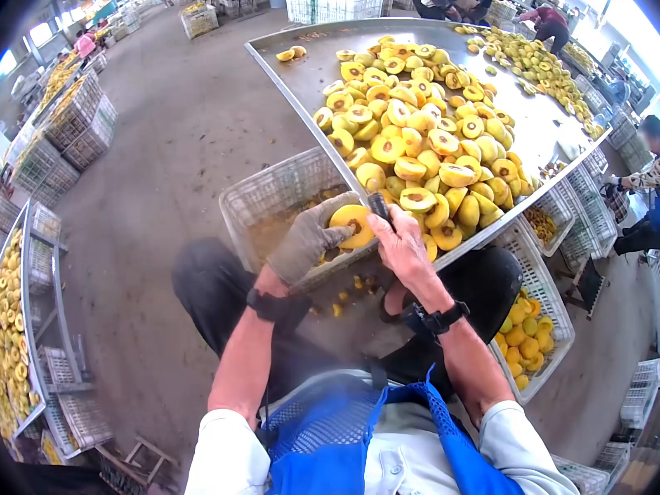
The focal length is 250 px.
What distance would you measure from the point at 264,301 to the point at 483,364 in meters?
0.332

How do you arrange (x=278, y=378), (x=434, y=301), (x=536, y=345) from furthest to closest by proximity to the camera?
(x=536, y=345) > (x=278, y=378) > (x=434, y=301)

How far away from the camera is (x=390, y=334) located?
823 millimetres

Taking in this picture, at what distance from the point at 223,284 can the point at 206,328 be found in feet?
0.280

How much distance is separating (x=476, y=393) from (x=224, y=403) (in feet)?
1.210

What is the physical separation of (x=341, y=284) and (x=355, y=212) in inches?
21.05

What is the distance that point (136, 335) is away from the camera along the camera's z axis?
2.603 feet

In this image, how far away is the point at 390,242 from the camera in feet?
1.159

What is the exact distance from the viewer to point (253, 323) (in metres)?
0.334

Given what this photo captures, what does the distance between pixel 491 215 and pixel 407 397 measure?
0.408m

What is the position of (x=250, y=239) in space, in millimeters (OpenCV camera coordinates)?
(-303, -33, 939)

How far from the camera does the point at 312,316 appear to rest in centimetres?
86.3

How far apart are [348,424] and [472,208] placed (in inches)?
17.36

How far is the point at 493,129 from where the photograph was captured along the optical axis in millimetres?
565

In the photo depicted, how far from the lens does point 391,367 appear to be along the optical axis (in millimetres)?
483

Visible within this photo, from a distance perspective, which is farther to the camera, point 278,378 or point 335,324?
point 335,324

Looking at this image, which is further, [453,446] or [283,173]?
[283,173]

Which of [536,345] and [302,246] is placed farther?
[536,345]

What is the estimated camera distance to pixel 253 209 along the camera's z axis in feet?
2.773

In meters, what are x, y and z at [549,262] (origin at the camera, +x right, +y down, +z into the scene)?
(0.956, 0.059, 0.791)

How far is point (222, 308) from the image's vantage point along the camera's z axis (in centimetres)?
38.3

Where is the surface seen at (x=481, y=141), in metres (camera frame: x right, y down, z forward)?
(0.368, -0.264, 0.498)

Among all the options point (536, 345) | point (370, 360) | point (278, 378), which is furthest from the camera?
point (536, 345)
